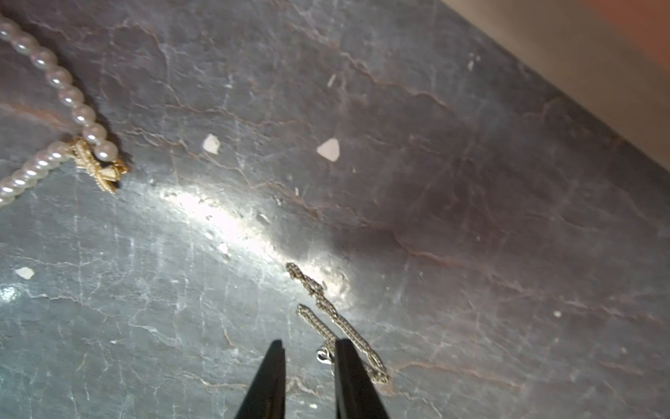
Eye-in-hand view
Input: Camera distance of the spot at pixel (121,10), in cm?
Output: 9.3 centimetres
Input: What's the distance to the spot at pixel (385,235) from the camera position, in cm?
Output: 12.5 centimetres
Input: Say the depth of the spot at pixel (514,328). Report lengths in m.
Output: 0.141 metres
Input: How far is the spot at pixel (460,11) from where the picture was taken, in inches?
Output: 3.9 inches
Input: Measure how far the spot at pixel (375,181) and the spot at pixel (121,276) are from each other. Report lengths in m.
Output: 0.127 metres
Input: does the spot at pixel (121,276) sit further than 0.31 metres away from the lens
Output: nope
